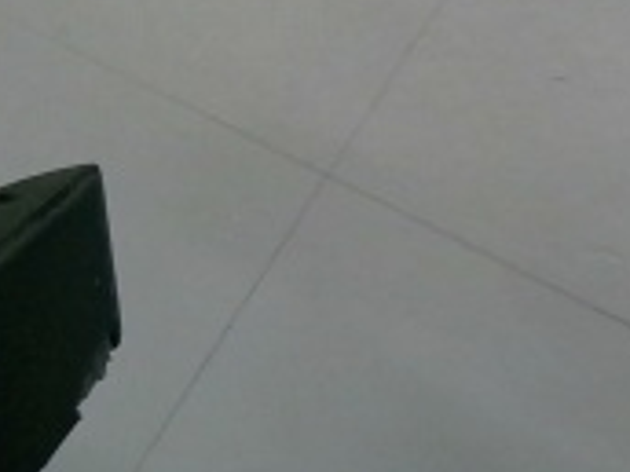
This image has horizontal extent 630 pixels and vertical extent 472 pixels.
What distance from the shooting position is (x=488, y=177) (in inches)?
7.98

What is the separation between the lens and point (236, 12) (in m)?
0.24

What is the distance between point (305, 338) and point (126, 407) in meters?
0.04

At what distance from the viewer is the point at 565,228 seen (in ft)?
0.63

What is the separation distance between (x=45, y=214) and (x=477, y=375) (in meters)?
0.13

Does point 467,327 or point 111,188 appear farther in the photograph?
point 111,188

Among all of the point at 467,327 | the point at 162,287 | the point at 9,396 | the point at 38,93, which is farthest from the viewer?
the point at 38,93

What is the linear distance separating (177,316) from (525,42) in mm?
118

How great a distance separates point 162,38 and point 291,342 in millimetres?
101

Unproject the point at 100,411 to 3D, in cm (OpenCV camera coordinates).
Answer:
(-5.0, 4.1, 20.4)

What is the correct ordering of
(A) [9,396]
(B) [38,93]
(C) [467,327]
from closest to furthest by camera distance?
(A) [9,396] → (C) [467,327] → (B) [38,93]

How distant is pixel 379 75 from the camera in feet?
0.72

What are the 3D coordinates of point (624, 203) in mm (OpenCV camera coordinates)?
(78, -8, 192)

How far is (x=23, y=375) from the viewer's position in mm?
79

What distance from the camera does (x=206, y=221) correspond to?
21.6 cm

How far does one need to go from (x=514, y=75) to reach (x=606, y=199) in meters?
0.04

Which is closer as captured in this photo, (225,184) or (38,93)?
(225,184)

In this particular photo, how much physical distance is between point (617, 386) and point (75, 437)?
12.7cm

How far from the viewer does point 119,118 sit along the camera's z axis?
0.23m

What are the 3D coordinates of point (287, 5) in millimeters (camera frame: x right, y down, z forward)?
(-8, -69, 234)

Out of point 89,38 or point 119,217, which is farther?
point 89,38

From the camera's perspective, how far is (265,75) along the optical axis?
0.746 feet

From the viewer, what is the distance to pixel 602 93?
0.667 feet
